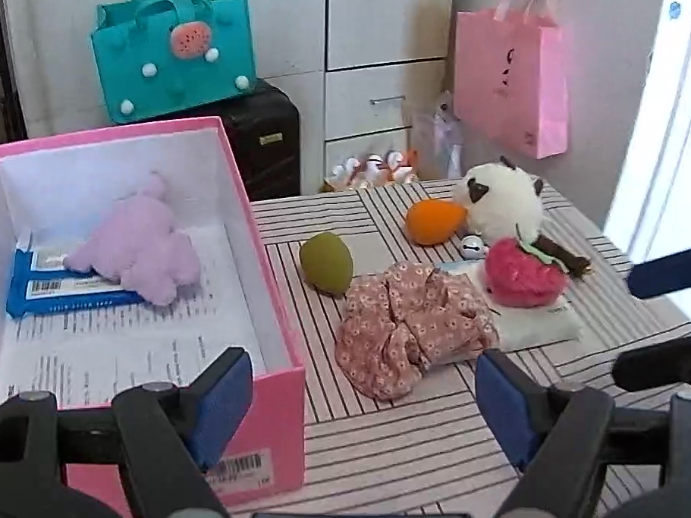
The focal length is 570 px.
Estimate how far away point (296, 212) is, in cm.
52.3
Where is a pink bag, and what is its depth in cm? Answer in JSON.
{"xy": [511, 87], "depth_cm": 105.8}
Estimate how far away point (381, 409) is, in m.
0.344
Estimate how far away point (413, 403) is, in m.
0.348
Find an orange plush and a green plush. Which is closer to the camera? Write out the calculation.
Orange plush: pixel (431, 221), depth: about 47.6 cm
Green plush: pixel (327, 262), depth: about 42.2 cm
Compare the depths: 42.2 < 47.6
Closer to the camera: green plush
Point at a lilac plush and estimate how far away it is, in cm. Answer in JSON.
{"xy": [143, 250], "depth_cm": 38.5}
